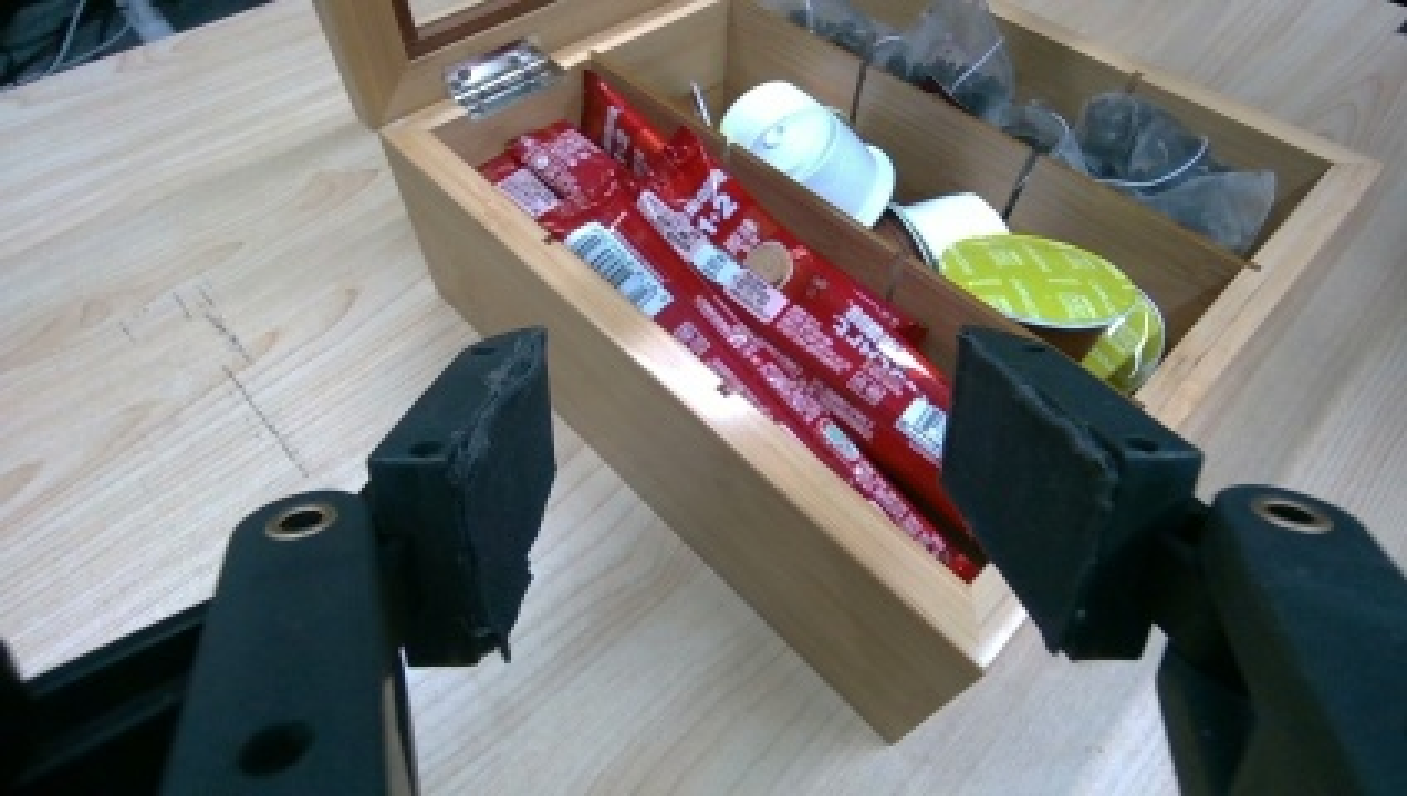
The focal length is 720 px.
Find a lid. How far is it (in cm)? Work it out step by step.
Pixel: (1046, 283)
Opposite edges: (940, 257), (1130, 305)
Span in the image = sqrt((1130 - 940)^2 + (305 - 257)^2) = 196 px
Real span ≈ 5.2 cm
Depth = focal length * real span / span in the image = 720 * 5.2 / 196 = 19.1 cm
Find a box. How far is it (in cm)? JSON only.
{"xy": [900, 631], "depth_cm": 15.1}
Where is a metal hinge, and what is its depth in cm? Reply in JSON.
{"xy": [496, 77], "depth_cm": 24.4}
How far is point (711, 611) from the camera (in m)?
0.21
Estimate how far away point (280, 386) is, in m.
0.26
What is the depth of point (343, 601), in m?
0.06
